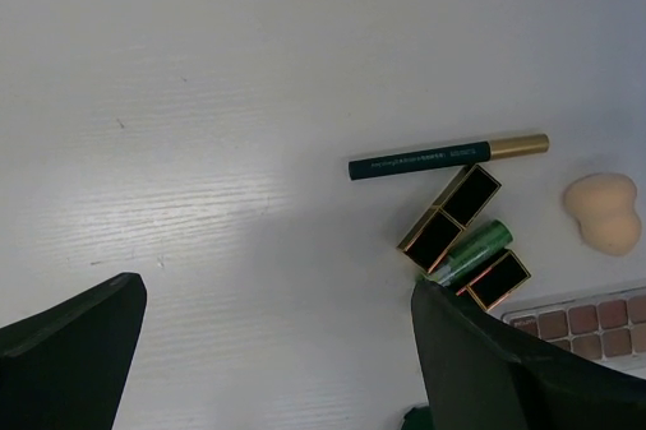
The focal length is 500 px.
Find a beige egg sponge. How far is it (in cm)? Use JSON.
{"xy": [599, 200], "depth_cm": 31.1}
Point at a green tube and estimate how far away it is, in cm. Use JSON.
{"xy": [480, 245], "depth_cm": 32.6}
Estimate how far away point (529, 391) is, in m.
0.082
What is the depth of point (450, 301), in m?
0.123
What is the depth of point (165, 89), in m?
0.336
